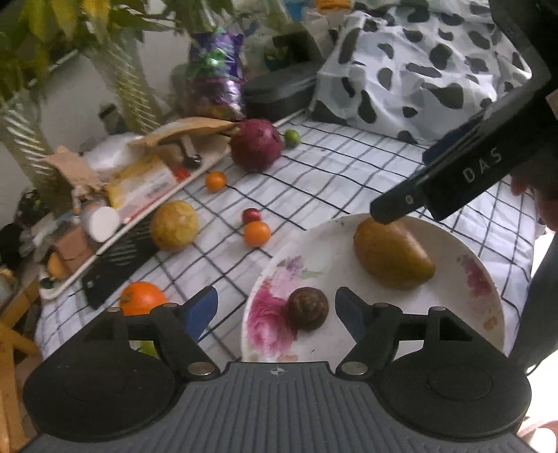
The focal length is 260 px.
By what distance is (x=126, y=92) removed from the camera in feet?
1.23

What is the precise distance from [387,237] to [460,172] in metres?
0.11

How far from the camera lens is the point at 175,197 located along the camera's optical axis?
369 mm

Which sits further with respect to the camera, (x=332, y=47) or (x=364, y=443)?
(x=332, y=47)

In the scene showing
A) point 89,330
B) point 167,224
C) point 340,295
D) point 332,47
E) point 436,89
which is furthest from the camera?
point 332,47

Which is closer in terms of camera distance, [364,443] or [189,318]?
[364,443]

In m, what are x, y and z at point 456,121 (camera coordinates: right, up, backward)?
(0.267, 0.165, -0.291)

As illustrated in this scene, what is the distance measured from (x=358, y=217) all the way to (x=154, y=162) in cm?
34.0

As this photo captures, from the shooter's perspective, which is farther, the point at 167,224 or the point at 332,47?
the point at 332,47

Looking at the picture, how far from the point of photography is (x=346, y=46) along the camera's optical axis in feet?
1.27

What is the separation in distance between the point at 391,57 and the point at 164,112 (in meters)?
0.66

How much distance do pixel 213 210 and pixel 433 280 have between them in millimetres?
266

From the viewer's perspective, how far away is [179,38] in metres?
0.75

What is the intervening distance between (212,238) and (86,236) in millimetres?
202

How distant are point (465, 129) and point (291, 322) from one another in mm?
212

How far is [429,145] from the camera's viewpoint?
32.9 centimetres

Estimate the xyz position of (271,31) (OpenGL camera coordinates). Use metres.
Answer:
(-0.014, 0.539, -0.543)

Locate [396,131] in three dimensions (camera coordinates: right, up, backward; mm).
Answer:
(184, 155, -350)

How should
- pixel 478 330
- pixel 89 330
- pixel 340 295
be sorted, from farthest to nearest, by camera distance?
pixel 478 330 > pixel 340 295 > pixel 89 330

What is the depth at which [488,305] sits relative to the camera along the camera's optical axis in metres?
0.14

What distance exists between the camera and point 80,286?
0.938ft

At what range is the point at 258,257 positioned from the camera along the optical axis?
0.861 ft

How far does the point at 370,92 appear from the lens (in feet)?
1.18
